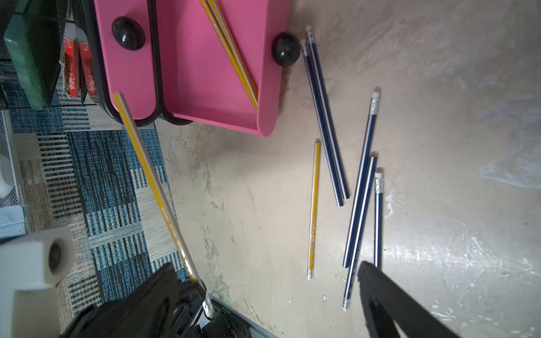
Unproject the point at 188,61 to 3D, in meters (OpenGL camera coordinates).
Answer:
(-0.120, 0.151, -0.289)

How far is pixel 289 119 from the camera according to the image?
26.6 centimetres

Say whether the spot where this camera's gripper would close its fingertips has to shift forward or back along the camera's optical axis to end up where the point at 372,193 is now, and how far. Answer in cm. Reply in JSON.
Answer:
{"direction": "forward", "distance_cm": 11.0}

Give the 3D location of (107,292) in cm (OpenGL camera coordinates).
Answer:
(-51.6, -37.9, -61.4)

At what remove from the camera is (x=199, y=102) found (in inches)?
11.74

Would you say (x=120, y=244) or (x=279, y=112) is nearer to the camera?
(x=279, y=112)

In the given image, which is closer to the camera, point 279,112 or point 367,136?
point 367,136

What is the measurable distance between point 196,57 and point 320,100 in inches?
7.56

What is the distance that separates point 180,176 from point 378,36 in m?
0.607

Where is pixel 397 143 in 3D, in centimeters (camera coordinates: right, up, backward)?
(12.4, 2.1, -18.0)

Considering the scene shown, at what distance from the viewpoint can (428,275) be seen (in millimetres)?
179

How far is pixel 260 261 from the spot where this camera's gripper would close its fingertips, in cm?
30.5

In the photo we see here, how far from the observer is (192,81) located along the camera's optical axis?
0.294 metres

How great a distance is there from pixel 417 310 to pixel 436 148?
0.146 m

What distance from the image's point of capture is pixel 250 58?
0.815 ft

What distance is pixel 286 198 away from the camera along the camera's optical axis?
11.60 inches

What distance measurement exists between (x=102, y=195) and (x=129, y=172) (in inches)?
4.07

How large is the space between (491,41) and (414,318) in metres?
0.181

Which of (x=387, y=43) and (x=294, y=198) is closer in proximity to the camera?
(x=387, y=43)

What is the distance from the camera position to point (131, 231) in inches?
26.76

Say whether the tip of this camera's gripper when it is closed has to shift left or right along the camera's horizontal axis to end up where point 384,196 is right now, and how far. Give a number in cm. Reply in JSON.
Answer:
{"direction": "right", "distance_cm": 12.1}

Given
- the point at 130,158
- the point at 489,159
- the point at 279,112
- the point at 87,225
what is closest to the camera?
the point at 489,159

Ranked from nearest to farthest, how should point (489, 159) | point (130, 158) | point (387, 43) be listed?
point (489, 159) → point (387, 43) → point (130, 158)

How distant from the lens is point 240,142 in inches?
14.01

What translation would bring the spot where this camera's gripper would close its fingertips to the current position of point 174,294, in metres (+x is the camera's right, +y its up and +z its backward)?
(-0.047, -0.009, -0.001)

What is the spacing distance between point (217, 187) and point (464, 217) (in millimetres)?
406

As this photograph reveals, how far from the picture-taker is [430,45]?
0.154 m
